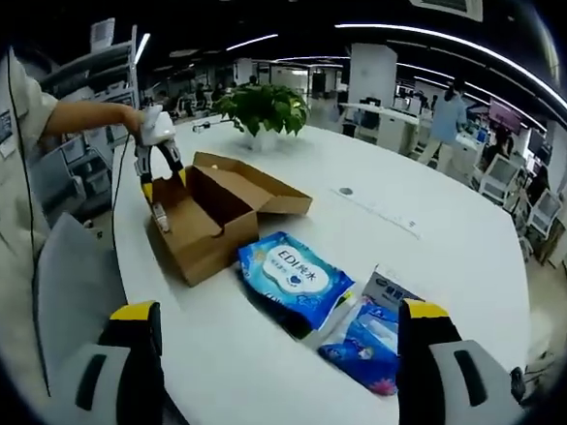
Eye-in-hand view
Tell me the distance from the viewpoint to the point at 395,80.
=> 408.7 cm.
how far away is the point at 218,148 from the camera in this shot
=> 88.6 cm.
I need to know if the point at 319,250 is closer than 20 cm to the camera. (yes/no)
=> No.
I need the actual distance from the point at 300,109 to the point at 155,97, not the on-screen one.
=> 619.7 cm.
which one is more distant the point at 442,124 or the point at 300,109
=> The point at 442,124.
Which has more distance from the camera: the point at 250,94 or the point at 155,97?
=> The point at 155,97.
